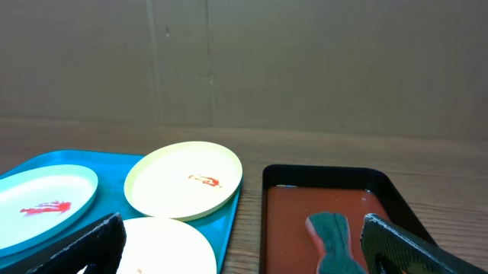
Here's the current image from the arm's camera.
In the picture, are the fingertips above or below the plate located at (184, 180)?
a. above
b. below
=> b.
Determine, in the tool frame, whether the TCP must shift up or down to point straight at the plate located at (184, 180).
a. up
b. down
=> b.
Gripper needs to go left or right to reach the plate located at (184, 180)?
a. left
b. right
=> a.
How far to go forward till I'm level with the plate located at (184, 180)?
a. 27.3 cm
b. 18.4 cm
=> a.
